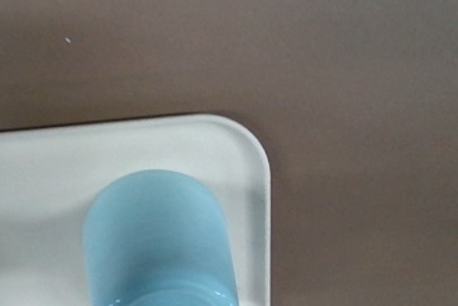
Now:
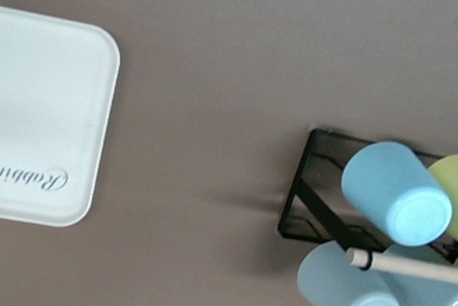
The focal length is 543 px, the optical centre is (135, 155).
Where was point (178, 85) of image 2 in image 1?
[384, 172]
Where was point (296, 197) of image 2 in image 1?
out of view
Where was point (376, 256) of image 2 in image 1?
out of view
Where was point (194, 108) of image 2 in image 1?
[424, 203]
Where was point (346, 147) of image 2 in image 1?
out of view
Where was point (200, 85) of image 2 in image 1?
[428, 160]
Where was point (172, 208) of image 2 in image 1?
out of view
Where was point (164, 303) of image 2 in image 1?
out of view
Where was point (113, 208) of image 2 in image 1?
out of view
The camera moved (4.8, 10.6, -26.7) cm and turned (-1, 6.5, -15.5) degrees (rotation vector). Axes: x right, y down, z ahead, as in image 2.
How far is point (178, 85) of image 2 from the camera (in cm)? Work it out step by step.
In image 1: (384, 172)
Lens distortion: small
Without the rotation = (384, 172) rotated by (1, -6.5, 15.5) degrees = (302, 217)
Parallax in y = 217 − 85 = 132 px
Pixels from centre = 217 − 155 = 62 px
Depth = (focal length × move down − pixels from centre × move ahead) / parallax = (543 × 10.6 − 62 × (-26.7)) / 132 = (5755.8 − (-1655.4)) / 132 = 7411.2 / 132 = 56.1 cm
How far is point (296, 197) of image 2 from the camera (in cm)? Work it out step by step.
In image 1: out of view, so can't triangulate
Depth by eye ≈ 61.3 cm
